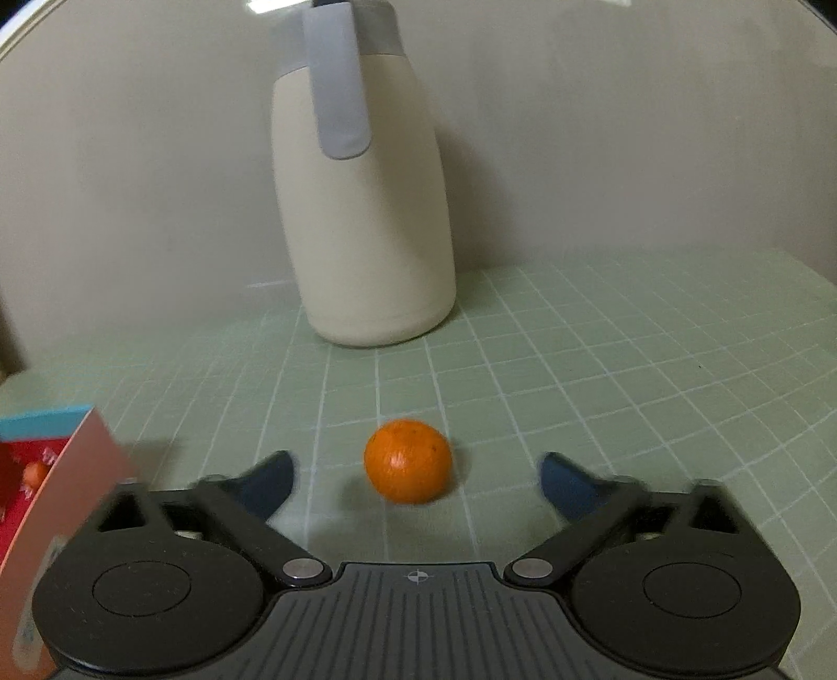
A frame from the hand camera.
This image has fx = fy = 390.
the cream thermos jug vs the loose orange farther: the cream thermos jug
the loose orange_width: 3.9 cm
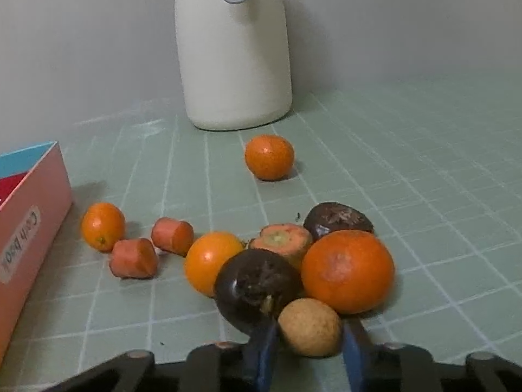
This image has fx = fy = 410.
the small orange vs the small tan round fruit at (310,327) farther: the small orange
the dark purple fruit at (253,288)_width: 3.7 cm
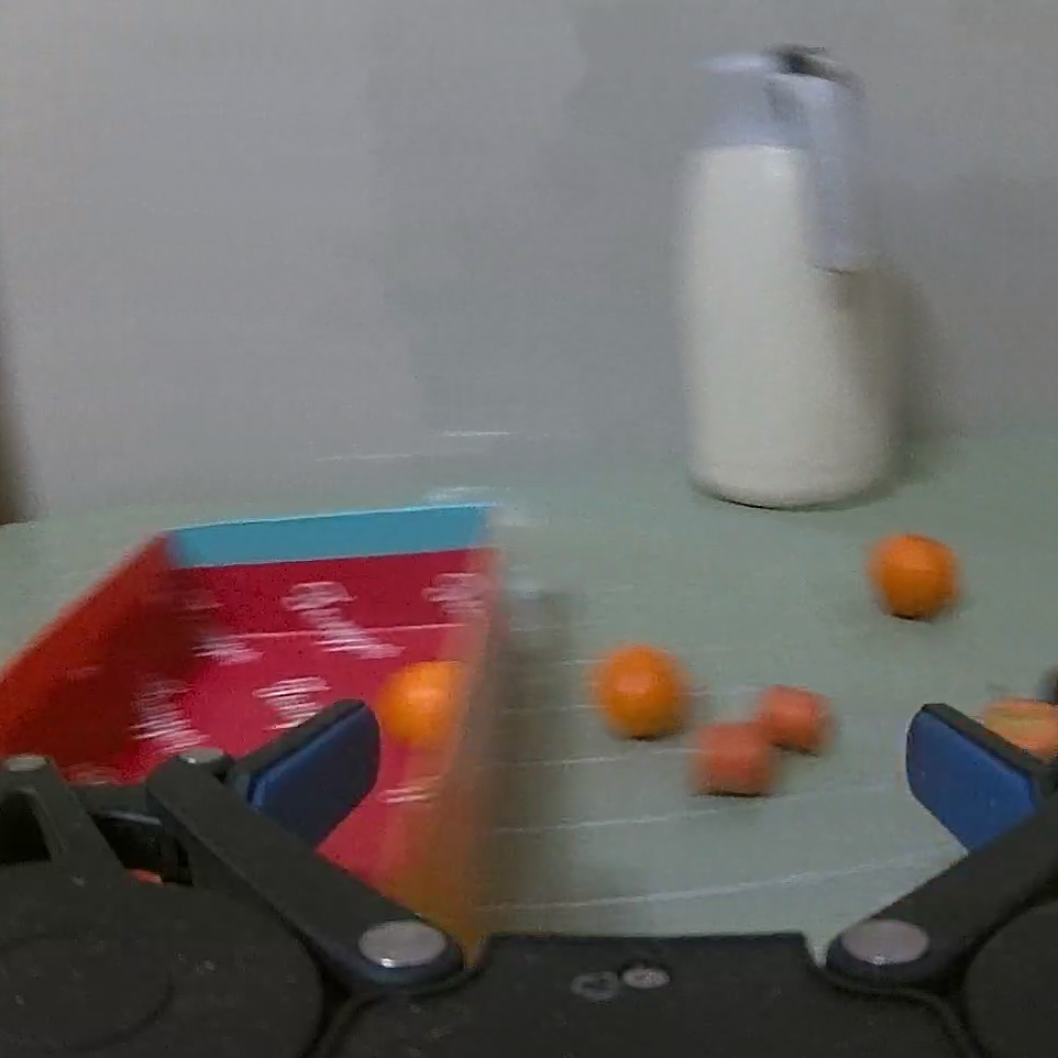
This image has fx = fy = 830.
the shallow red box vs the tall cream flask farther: the tall cream flask
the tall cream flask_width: 11.5 cm
